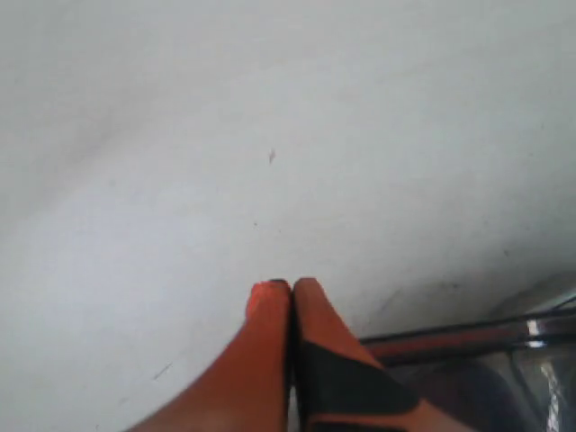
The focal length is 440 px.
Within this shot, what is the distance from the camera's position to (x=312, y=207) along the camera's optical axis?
0.802 ft

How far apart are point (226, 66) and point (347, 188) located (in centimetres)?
9.7

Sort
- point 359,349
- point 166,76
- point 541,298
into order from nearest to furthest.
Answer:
1. point 359,349
2. point 541,298
3. point 166,76

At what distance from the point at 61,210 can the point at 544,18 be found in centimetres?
28.4

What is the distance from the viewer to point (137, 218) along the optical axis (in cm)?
25.3

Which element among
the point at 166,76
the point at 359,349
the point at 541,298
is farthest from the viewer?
the point at 166,76

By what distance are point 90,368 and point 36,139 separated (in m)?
0.134

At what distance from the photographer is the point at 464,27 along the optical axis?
23.8 centimetres

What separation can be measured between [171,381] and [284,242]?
10.0 centimetres

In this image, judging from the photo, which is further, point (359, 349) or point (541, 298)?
point (541, 298)

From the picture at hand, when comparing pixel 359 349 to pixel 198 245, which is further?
pixel 198 245

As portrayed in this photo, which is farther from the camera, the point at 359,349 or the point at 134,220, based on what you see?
the point at 134,220

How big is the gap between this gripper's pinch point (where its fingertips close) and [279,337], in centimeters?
3.4

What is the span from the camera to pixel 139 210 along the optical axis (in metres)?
0.253

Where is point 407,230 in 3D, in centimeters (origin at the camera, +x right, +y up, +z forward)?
(6.5, -1.9, 24.0)

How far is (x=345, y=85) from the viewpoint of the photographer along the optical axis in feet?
0.800

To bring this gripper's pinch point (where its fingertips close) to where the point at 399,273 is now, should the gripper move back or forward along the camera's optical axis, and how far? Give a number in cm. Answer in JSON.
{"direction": "forward", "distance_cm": 12.0}

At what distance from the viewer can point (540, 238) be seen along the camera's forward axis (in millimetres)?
234

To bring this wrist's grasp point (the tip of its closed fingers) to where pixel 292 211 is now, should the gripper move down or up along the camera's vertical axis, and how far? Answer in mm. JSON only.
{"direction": "up", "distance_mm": 23}

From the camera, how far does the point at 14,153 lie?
0.853 ft

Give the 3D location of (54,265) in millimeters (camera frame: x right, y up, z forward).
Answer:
(-133, -40, 256)

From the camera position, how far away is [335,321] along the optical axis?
92 millimetres

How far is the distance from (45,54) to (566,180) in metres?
0.296

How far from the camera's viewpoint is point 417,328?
9.38 inches

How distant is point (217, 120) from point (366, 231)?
104 millimetres

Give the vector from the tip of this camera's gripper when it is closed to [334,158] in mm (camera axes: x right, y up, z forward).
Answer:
(25, 52, 124)

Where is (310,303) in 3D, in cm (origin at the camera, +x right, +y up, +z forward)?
(0.5, -2.4, 9.9)
